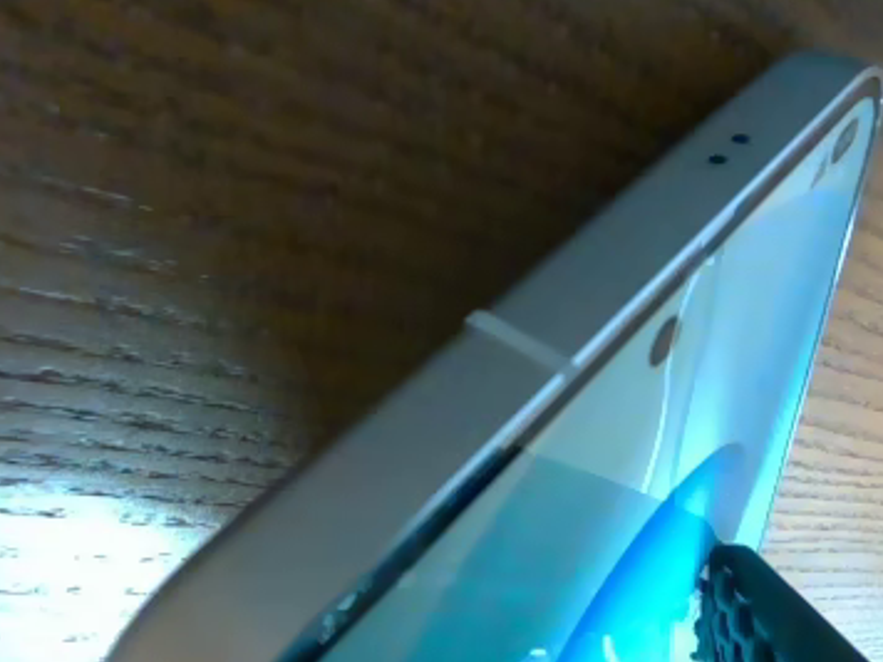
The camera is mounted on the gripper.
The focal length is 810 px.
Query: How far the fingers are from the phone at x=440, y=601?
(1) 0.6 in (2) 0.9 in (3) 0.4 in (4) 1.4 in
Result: (4)
